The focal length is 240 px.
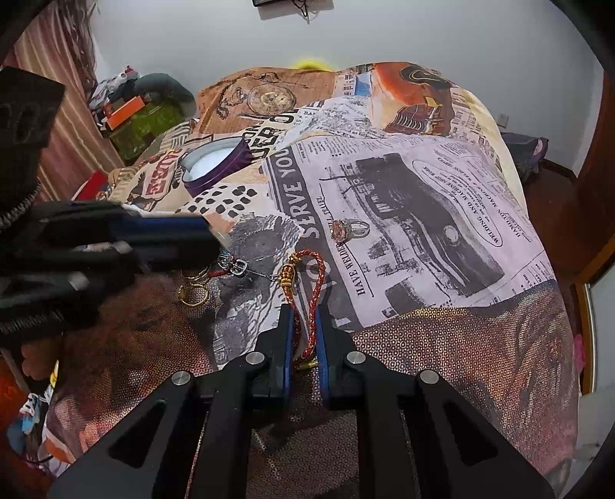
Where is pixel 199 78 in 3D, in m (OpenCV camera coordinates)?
(-0.703, -1.237, 1.222)

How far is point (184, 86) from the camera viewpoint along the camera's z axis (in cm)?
127.7

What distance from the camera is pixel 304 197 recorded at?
0.645ft

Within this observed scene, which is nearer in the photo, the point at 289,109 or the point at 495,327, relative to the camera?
the point at 495,327

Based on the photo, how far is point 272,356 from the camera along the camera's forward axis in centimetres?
8.1

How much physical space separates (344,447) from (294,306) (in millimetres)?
78

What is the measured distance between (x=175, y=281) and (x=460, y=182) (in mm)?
260

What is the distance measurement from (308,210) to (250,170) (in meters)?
0.085

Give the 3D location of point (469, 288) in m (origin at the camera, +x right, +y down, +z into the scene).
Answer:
(0.106, 0.021, 0.119)

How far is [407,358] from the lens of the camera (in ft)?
0.320

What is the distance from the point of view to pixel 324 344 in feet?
0.285

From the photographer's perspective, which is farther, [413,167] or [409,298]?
[413,167]

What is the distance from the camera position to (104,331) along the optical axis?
10.9 cm

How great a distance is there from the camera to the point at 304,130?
1.018ft

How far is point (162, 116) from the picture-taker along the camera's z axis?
4.230 ft

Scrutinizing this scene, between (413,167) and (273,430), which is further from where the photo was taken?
(413,167)

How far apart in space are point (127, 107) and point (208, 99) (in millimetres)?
1090

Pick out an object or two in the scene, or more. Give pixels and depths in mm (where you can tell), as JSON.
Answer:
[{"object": "purple heart tin", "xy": [215, 163], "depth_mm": 280}, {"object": "silver ring", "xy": [351, 229]}, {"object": "chain clasp", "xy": [238, 267]}, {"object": "red braided cord", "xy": [313, 303]}]
